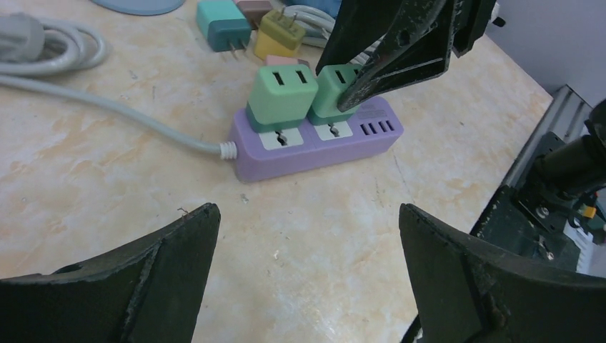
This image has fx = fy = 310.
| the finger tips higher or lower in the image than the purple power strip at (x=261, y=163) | Lower |
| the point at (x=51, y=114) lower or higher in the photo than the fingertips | Higher |
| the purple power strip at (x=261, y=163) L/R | Left |
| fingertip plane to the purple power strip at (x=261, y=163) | 2.8 inches |
